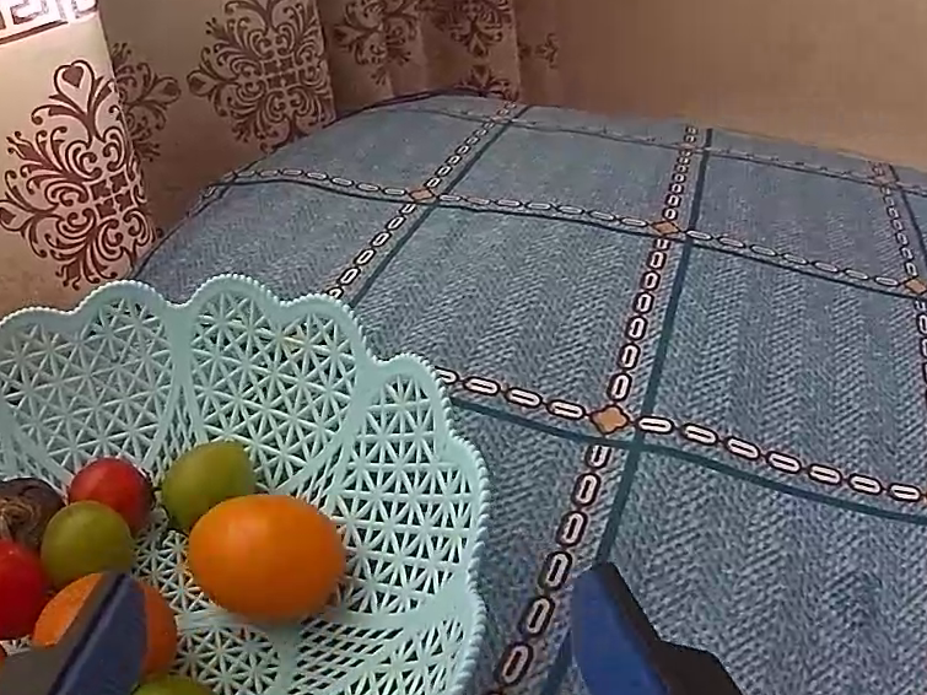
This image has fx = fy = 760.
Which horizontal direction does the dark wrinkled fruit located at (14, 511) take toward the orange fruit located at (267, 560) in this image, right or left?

right

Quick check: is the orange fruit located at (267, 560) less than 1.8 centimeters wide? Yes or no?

no

